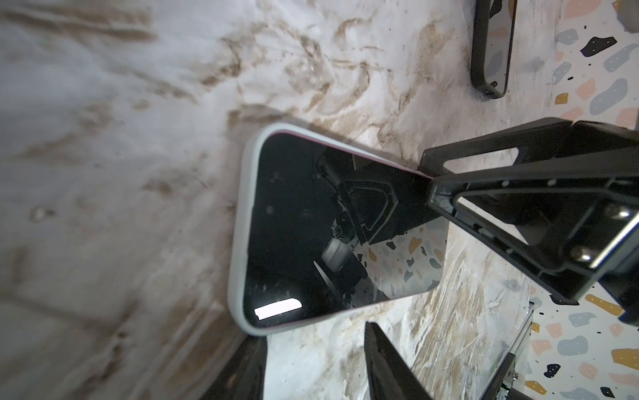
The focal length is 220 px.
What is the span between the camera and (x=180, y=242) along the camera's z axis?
7.6cm

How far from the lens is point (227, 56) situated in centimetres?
8.0

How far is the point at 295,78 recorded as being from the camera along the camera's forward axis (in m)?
0.096

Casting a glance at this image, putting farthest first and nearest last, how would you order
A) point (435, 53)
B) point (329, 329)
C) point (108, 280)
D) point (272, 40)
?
point (435, 53), point (329, 329), point (272, 40), point (108, 280)

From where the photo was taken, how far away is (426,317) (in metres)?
0.195

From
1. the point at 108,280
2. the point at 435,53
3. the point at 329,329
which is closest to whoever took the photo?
the point at 108,280

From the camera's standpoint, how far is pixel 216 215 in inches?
3.24

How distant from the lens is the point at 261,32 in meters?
0.086

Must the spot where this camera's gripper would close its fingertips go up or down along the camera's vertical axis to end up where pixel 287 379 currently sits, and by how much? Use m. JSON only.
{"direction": "down", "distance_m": 0.025}

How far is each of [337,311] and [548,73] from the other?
1.917 ft

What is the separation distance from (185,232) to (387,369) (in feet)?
0.251

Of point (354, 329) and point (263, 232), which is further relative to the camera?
point (354, 329)

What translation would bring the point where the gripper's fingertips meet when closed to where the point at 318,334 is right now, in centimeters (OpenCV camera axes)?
(0.2, 1.0, 2.4)

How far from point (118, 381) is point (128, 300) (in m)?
0.024

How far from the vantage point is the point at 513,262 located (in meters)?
0.118

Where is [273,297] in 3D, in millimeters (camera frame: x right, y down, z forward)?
(-16, 32, 88)

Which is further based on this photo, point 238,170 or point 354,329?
point 354,329

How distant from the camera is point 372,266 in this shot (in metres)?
0.124

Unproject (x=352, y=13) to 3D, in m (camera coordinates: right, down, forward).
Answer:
(0.018, -0.092, 0.113)

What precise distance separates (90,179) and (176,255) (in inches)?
1.18

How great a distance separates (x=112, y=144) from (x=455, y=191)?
14.4 centimetres

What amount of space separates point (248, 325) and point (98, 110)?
0.077 meters

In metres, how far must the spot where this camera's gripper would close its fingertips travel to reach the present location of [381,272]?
0.055

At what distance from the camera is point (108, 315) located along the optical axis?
0.066 meters

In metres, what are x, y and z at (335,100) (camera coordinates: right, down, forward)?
(0.010, -0.051, 0.111)

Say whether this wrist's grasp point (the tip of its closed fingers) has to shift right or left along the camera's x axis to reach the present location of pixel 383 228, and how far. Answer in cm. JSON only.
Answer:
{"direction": "right", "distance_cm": 3.9}
